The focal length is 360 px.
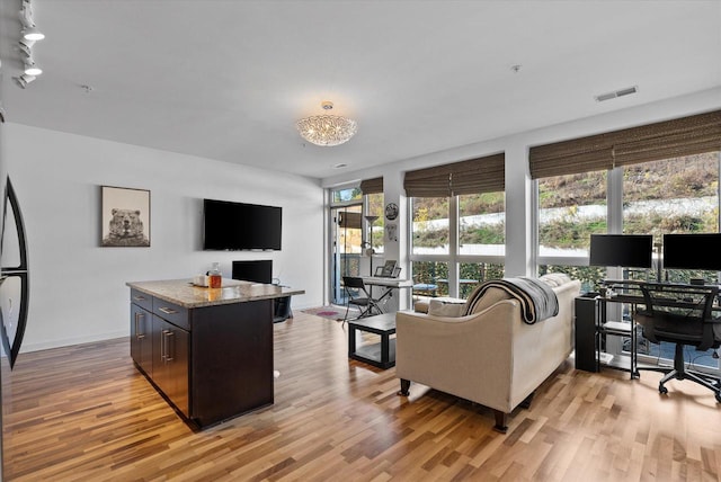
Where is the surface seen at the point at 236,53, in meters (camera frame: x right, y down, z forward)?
(-0.90, -1.35, 2.58)

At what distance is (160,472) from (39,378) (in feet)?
7.58

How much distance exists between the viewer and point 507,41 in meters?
2.46

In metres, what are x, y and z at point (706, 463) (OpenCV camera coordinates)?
(1.95, 1.25, 2.01)

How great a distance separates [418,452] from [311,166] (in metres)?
4.93

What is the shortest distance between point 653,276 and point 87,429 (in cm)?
515

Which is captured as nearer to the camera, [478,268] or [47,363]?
[47,363]

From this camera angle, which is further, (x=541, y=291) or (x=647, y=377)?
(x=647, y=377)

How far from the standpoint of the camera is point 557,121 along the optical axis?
4020 millimetres

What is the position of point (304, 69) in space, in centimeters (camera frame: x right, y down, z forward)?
(-44, -135, 281)

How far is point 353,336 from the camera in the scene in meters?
3.91

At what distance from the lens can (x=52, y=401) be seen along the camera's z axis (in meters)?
2.82

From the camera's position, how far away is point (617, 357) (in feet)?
12.3

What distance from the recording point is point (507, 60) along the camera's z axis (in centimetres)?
271

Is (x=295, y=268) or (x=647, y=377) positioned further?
(x=295, y=268)

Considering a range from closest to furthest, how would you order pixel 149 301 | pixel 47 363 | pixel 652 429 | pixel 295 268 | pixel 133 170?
1. pixel 652 429
2. pixel 149 301
3. pixel 47 363
4. pixel 133 170
5. pixel 295 268

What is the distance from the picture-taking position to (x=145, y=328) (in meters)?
3.15

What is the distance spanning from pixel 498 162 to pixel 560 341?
248 centimetres

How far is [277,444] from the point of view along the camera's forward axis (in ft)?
7.26

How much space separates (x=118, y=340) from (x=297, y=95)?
3.86 m

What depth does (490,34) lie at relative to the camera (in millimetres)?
2383

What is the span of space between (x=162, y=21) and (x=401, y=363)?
2.92m

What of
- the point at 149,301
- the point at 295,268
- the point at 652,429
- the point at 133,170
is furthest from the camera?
the point at 295,268
